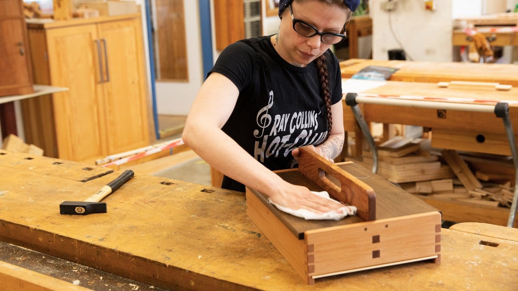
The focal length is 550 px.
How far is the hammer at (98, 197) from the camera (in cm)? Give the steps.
Edge pixels: (59, 213), (134, 175)
Real size parallel to the image plane ≈ 23.2 cm
Size in pixels = √((134 − 59)² + (213 − 175)²) = 84 px
Depth = focal length × real size ÷ size in pixels = 550 × 23.2 ÷ 84 = 151.9 cm
